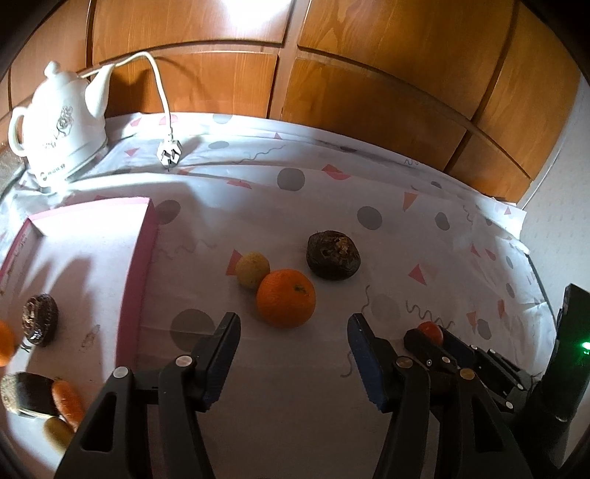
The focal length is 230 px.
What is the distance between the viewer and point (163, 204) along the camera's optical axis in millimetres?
189

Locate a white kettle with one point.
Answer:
[63, 122]

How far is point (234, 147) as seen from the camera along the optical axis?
0.286m

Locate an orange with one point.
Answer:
(286, 299)

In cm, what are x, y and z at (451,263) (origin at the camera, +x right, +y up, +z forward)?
(21.0, -0.9, 24.7)

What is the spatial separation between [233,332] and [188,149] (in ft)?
0.910

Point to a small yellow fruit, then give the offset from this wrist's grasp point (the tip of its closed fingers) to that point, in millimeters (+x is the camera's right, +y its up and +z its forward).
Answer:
(253,269), offset (-27, 26, 24)

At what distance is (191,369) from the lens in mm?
72

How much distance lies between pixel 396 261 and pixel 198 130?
1.106 ft

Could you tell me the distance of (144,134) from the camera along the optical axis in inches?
10.66

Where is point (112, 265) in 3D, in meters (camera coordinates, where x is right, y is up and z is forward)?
(-0.147, -0.007, 0.140)

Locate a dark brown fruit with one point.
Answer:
(333, 254)

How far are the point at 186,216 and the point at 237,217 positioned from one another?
49 mm

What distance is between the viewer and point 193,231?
0.182 m

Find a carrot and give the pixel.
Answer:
(68, 405)

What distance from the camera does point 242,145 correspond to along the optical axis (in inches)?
11.54

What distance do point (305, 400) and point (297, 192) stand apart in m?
0.204

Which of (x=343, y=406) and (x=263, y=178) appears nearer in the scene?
(x=343, y=406)

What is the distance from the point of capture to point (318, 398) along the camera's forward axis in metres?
0.125

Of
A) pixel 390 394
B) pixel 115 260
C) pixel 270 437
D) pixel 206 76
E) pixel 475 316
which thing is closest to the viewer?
pixel 390 394

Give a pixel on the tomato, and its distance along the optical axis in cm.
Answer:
[430,332], 15.6 cm

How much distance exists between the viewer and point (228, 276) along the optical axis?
0.545ft

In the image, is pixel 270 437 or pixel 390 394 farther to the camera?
pixel 270 437
